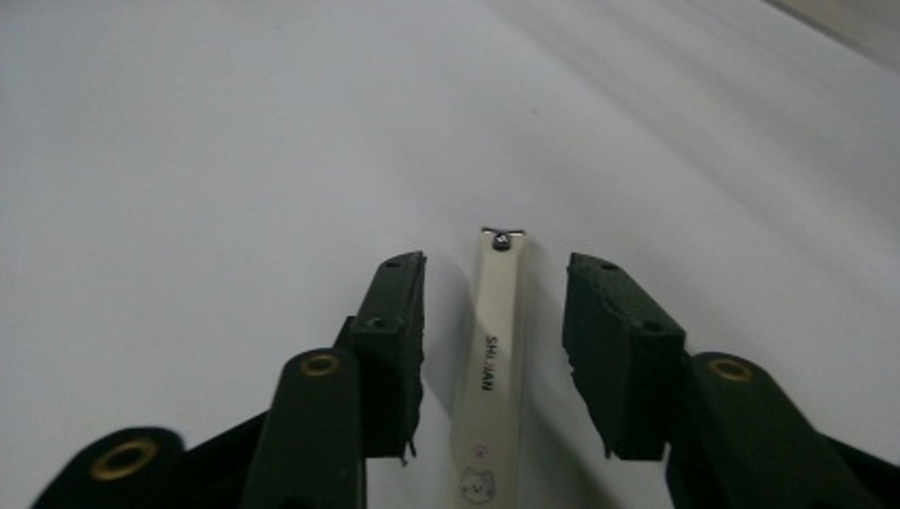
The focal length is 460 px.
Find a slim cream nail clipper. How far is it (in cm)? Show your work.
Position in the image: (495, 350)
Edges: (468, 367), (521, 369)
Apparent size = sqrt((521 - 468)**2 + (369 - 367)**2) = 53 px
Real size ~ 1.1 cm
Distance from the camera = focal length * real size / apparent size = 460 * 1.1 / 53 = 9.5 cm
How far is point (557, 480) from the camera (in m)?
0.101
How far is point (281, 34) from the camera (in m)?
0.164
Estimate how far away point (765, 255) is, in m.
0.115
